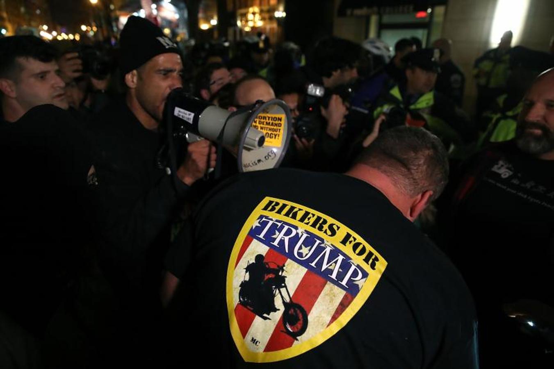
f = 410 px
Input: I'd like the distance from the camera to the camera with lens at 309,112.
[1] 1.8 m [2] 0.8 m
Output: 1
